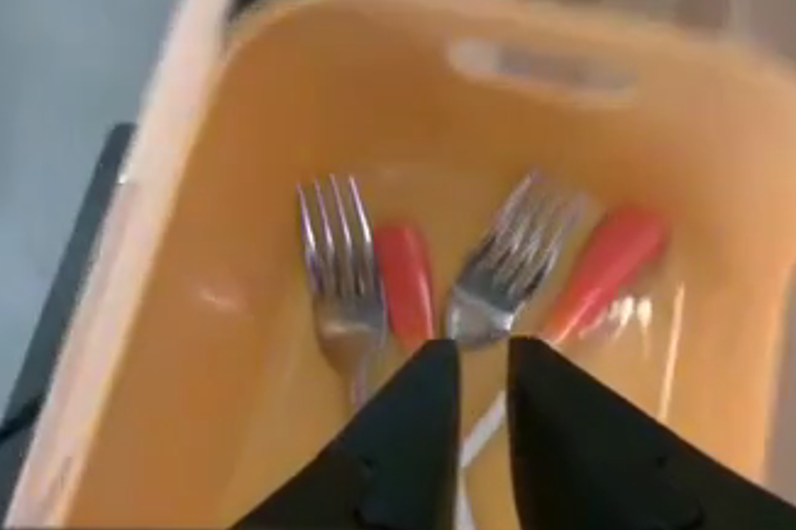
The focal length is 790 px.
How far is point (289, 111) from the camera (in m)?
0.20
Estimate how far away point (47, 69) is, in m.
1.26
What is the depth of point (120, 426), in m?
0.16
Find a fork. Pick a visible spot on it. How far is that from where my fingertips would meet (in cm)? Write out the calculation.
Where the fingertips would meet: pixel (491, 377), depth ≈ 11.0 cm
Fork: pixel (333, 218), depth ≈ 23.1 cm
Forward = object depth - fingertip depth = 23.1 - 11.0 = 12.1 cm
Right of the fingertips ≈ -3.5 cm
Down from the fingertips ≈ -2.5 cm
Total distance = √(forward² + right² + down²) = √(12.1² + (-3.5)² + (-2.5)²) = 12.8 cm
